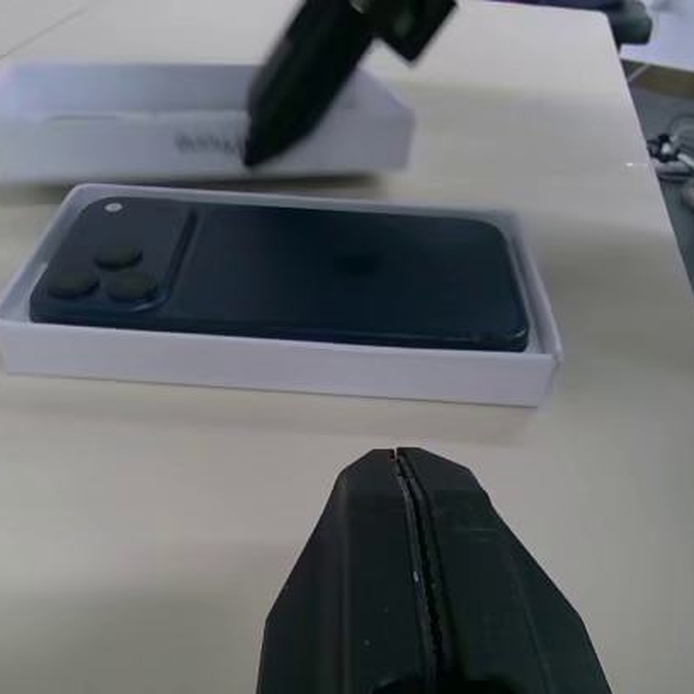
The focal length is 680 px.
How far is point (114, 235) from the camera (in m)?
0.20
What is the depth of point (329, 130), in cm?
25.2
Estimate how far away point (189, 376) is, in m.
0.19
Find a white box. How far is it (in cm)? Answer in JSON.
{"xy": [273, 363], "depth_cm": 18.2}
